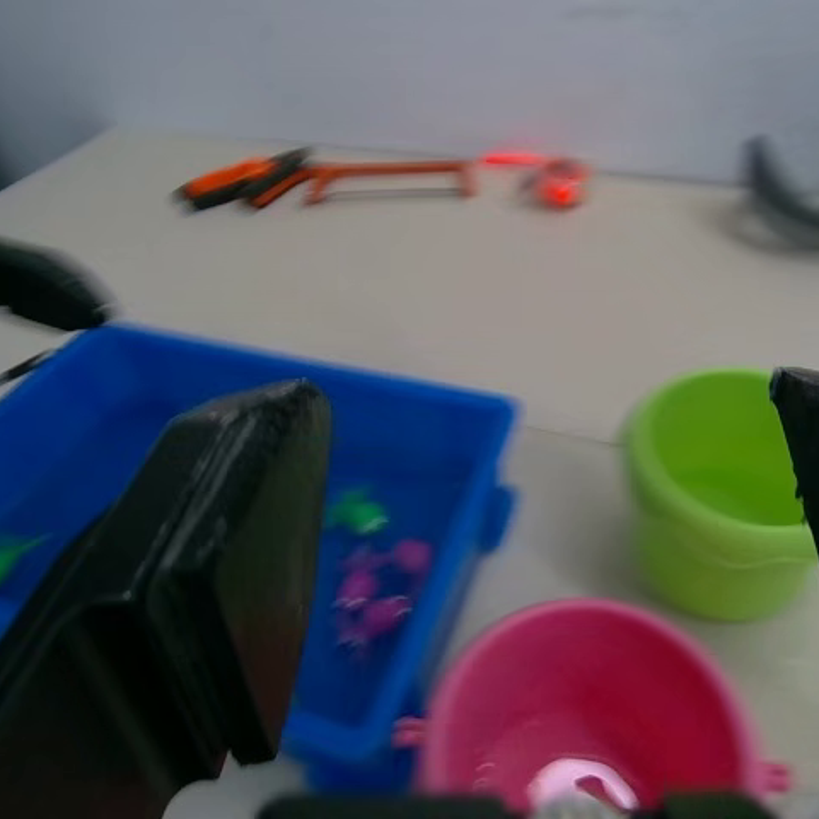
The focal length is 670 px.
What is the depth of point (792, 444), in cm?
9.4
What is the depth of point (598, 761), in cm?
26.1
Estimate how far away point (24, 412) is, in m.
0.37
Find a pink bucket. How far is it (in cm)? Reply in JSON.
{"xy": [580, 695], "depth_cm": 26.4}
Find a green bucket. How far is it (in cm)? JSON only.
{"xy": [726, 546], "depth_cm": 27.0}
